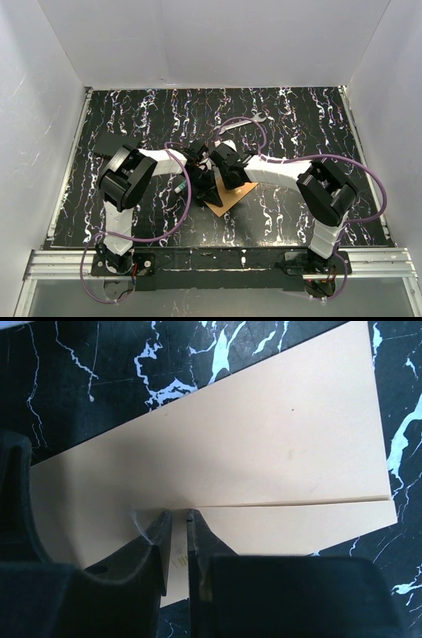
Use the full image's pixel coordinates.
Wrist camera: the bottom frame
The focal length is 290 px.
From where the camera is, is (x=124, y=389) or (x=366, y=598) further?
(x=124, y=389)

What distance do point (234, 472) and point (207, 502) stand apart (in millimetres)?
21

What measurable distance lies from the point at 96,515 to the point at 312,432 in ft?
0.379

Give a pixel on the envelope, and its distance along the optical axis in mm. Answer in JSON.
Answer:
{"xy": [282, 440], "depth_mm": 140}

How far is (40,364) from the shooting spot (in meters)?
0.115

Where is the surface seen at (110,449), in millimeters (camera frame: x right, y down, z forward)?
(-47, -14, 131)

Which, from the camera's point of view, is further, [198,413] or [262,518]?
[262,518]

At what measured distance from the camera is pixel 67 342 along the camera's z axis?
0.371 ft

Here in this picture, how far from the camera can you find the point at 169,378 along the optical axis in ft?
0.405

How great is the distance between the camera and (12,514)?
0.095m

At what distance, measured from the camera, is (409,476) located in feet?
0.523

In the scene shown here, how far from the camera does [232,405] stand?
0.427 feet

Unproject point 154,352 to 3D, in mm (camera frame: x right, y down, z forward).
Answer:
(-24, -53, 119)

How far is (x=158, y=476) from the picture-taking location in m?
0.139

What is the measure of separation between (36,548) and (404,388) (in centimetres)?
17.5

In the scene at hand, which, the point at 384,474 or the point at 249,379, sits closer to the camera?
the point at 249,379

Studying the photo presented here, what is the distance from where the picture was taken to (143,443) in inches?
5.20

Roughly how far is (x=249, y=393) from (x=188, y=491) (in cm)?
5.5
